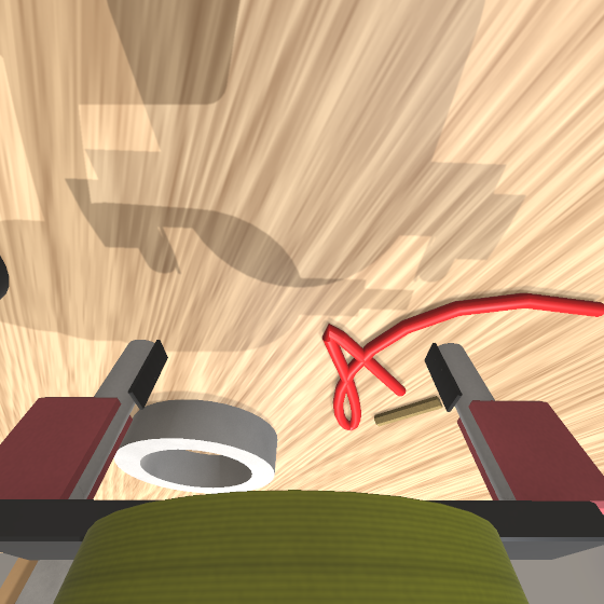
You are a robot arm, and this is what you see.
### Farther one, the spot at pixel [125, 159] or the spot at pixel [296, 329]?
the spot at pixel [296, 329]

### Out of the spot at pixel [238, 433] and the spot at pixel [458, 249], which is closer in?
the spot at pixel [458, 249]

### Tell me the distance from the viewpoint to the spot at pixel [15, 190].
88 millimeters

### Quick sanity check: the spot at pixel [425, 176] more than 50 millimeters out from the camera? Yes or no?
yes

